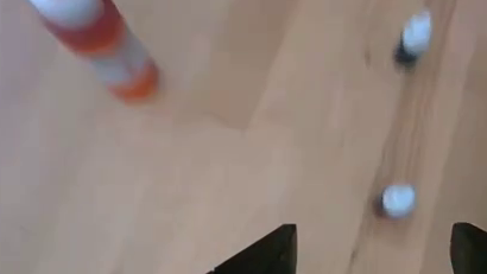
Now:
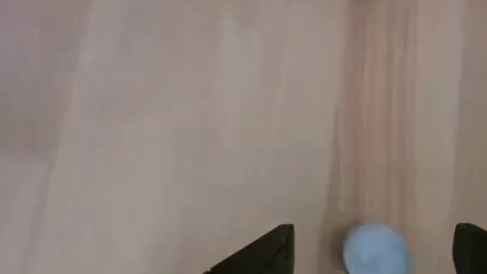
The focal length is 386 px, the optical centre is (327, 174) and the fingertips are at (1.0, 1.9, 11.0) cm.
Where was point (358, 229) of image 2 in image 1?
[391, 187]
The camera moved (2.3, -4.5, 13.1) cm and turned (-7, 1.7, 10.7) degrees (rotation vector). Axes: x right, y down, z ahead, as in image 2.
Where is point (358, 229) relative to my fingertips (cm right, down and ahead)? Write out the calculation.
In image 1: (391, 187)
Lens distortion: small
Without the rotation = (391, 187) rotated by (7, -1.7, -10.7) degrees = (377, 129)
Disparity in y = 129 − 229 = -100 px
Pixels from centre = 129 − 174 = -45 px
Depth = (focal length × move down − pixels from centre × move ahead) ÷ disparity = (386 × (-4.5) − (-45) × 13.1) ÷ (-100) = (-1737 − (-589.5)) ÷ (-100) = -1147.5 ÷ (-100) = 11.5 cm
Right of the camera = (x − centre x) × depth ÷ focal length = (358 − 327) × 11.5 ÷ 386 = 0.9 cm
Down from the camera = (y − centre y) × depth ÷ focal length = (229 − 174) × 11.5 ÷ 386 = 1.6 cm
From the fingertips = (right, down, depth) − fingertips = (0.9, 1.6, 11.5) − (1.0, 1.9, 11.0) = (-0.1, -0.3, 0.5) cm
Would closing now pinch that exact spot? maybe
